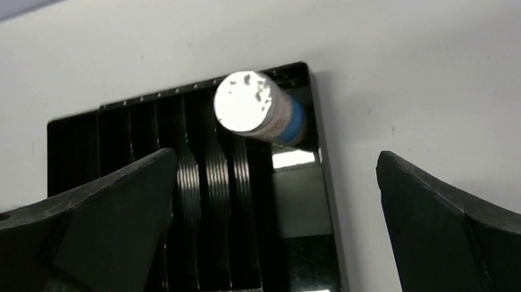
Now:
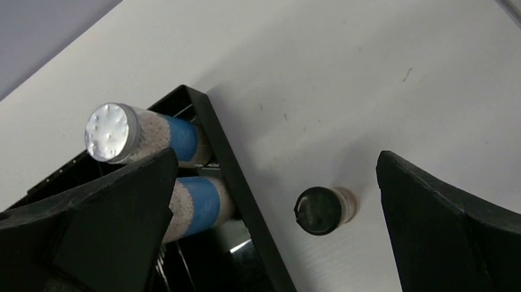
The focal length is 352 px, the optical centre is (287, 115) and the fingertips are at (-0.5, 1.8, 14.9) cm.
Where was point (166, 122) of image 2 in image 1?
[290, 102]
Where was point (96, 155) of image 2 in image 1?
[226, 123]
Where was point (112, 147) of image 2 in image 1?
[245, 119]
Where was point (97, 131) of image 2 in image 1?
[231, 96]
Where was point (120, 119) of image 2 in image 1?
[260, 92]
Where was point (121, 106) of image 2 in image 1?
[267, 80]
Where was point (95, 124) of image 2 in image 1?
[229, 88]
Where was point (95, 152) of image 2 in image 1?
[224, 118]
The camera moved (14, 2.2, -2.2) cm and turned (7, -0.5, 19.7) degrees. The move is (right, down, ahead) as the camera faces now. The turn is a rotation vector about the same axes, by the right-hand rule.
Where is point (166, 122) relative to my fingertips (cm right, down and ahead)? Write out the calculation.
Match in image 1: (290, 102)
Lens distortion: small
With the camera's turn undone = (290, 102) rotated by (-7, 0.5, -19.7) degrees = (296, 143)
Parallax in x = 296 - 166 = 130 px
Pixels from centre = 296 - 287 = 9 px
Depth = (focal length * move right - pixels from centre * move ahead) / parallax = (352 * 14 - 9 * (-2.2)) / 130 = (4928 - (-19.8)) / 130 = 4947.8 / 130 = 38.1 cm
Right of the camera = (x - centre x) * depth / focal length = (166 - 287) * 38.1 / 352 = -13.1 cm
Down from the camera = (y - centre y) * depth / focal length = (122 - 115) * 38.1 / 352 = 0.8 cm
From the fingertips = (right, down, depth) - fingertips = (-13.1, 0.8, 38.1) - (-0.5, 1.8, 14.9) = (-12.6, -1.0, 23.2) cm
Would the fingertips close on that exact spot? no
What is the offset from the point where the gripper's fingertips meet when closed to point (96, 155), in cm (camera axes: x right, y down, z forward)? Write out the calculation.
Match in image 1: (226, 123)
Lens distortion: small
With the camera's turn undone = (226, 123) rotated by (-7, 0.5, -19.7) degrees = (242, 185)
Parallax in x = 242 - 96 = 146 px
Pixels from centre = 242 - 287 = -45 px
Depth = (focal length * move right - pixels from centre * move ahead) / parallax = (352 * 14 - (-45) * (-2.2)) / 146 = (4928 - 99) / 146 = 4829 / 146 = 33.1 cm
Right of the camera: about -18.1 cm
Down from the camera: about 3.9 cm
From the fingertips = (right, down, depth) - fingertips = (-18.1, 3.9, 33.1) - (-0.5, 1.8, 14.9) = (-17.6, 2.1, 18.2) cm
Would the fingertips close on that exact spot? no
